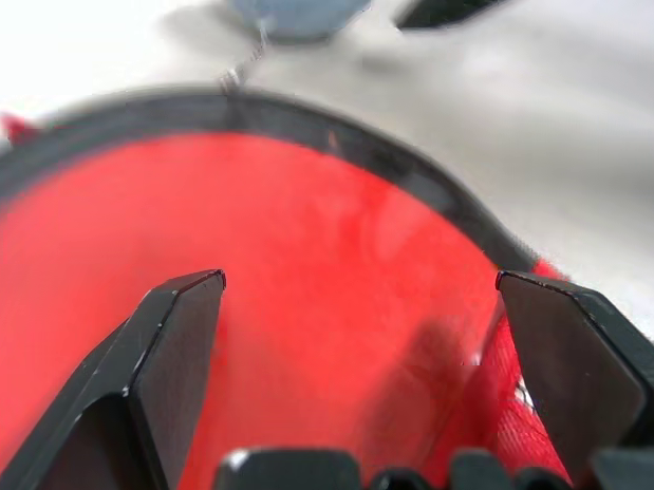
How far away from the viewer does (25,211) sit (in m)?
0.12

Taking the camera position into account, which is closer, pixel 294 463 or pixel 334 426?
pixel 294 463

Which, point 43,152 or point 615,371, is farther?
point 43,152

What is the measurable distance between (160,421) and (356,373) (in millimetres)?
56

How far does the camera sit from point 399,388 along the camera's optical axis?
10.6 cm

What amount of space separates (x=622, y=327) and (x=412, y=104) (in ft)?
0.50

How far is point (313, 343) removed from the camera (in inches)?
4.44

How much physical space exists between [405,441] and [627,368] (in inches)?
2.09

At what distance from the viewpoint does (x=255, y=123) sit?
0.16m

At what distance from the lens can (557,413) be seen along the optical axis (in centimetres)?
7.7

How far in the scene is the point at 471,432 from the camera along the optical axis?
9.6 cm

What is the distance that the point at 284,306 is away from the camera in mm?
118

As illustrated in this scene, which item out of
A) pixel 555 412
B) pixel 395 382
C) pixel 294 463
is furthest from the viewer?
pixel 395 382

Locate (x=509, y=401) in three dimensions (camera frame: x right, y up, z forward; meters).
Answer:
(0.043, -0.037, 0.097)

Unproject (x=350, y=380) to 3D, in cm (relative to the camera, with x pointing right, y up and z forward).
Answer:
(0.6, -3.5, 10.7)

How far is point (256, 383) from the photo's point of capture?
10.3 cm

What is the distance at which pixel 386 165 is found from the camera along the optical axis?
5.95 inches

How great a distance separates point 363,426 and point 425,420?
1.5 centimetres

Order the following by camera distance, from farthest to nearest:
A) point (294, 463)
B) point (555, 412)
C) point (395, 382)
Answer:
point (395, 382), point (555, 412), point (294, 463)

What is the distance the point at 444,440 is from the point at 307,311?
4.8 centimetres

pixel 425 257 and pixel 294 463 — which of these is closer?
pixel 294 463

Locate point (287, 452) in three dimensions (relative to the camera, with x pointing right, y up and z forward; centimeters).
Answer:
(-0.5, -2.9, 5.7)
